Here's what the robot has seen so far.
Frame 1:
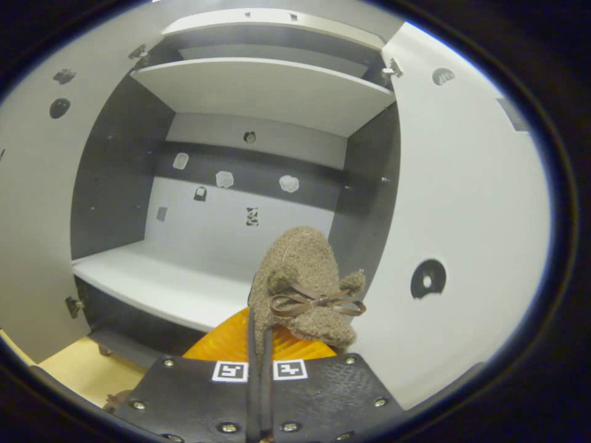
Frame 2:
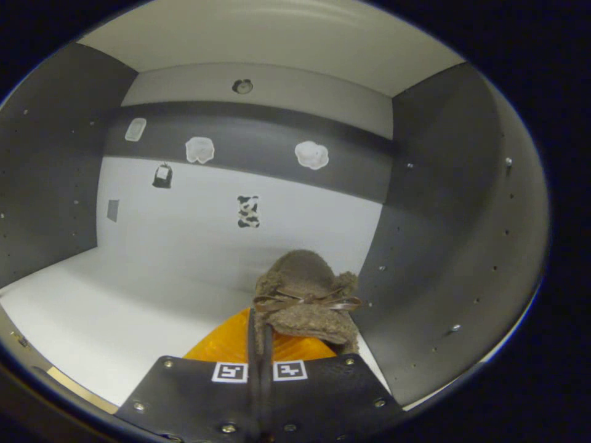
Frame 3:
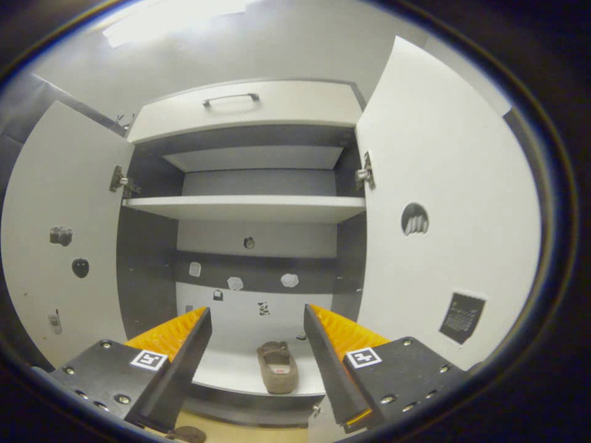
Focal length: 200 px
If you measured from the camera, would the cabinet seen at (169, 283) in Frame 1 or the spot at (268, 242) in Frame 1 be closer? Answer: cabinet seen at (169, 283) in Frame 1
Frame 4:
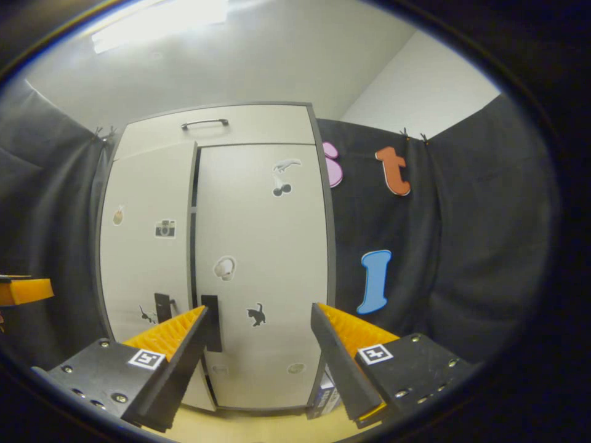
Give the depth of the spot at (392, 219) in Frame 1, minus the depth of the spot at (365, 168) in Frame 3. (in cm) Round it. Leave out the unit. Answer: -8
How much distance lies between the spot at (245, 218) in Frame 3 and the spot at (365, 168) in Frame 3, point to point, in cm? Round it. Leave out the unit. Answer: 32
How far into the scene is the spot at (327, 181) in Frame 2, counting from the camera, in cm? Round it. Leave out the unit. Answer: 27
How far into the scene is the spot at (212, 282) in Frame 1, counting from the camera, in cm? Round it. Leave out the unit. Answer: 35
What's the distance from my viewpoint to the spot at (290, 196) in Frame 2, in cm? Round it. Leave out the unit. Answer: 27
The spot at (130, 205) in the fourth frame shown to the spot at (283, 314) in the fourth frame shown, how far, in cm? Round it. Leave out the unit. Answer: 38
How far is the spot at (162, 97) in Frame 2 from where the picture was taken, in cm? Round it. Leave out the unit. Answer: 21
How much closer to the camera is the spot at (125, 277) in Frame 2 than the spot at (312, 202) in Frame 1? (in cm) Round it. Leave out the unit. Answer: 28
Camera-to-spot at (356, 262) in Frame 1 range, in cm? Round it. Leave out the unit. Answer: 30
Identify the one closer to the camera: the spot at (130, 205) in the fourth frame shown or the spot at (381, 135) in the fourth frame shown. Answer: spot at (130, 205) in the fourth frame shown
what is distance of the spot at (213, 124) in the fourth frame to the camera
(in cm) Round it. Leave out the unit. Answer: 41
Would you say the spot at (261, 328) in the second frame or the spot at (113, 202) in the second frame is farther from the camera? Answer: spot at (113, 202) in the second frame
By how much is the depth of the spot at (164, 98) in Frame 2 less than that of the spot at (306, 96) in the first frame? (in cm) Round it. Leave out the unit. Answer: 10
